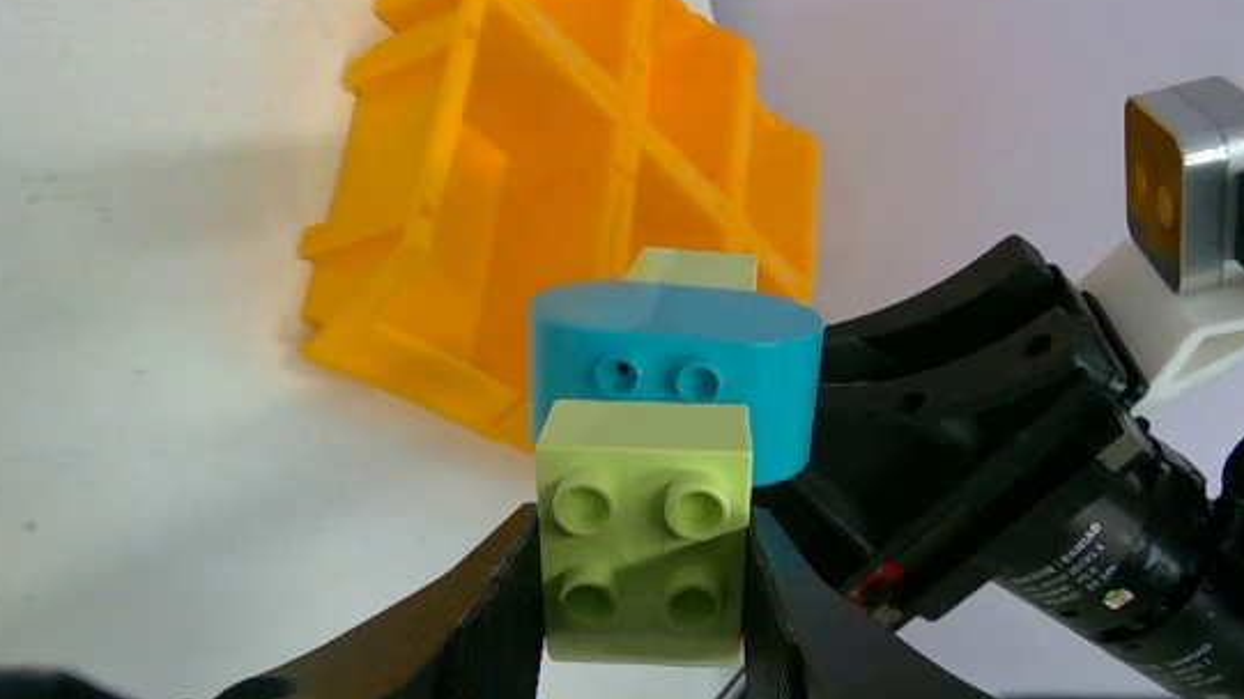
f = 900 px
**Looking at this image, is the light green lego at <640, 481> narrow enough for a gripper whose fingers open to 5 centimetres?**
yes

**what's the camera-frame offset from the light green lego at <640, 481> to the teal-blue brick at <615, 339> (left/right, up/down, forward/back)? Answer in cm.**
left: 0.6 centimetres, then up: 2.3 centimetres, then forward: 2.9 centimetres

